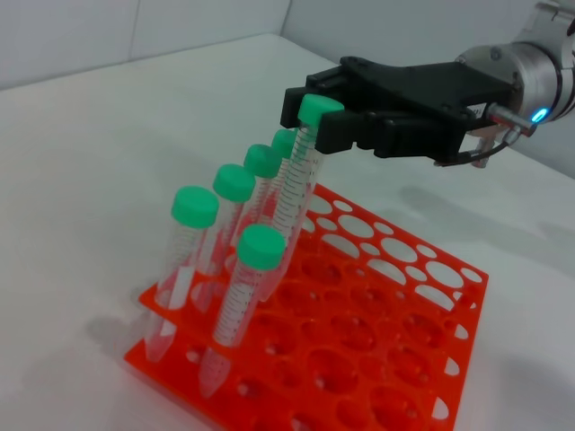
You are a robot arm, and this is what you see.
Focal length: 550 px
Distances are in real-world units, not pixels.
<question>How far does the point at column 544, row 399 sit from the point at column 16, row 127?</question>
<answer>roughly 0.469 metres</answer>
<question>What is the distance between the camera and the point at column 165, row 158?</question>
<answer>roughly 0.502 metres</answer>
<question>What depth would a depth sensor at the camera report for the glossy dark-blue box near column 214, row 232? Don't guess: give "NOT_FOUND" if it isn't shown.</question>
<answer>NOT_FOUND</answer>
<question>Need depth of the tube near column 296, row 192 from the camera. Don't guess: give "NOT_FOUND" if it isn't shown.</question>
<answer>roughly 0.295 metres</answer>
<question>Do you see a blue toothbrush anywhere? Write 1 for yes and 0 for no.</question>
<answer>0</answer>
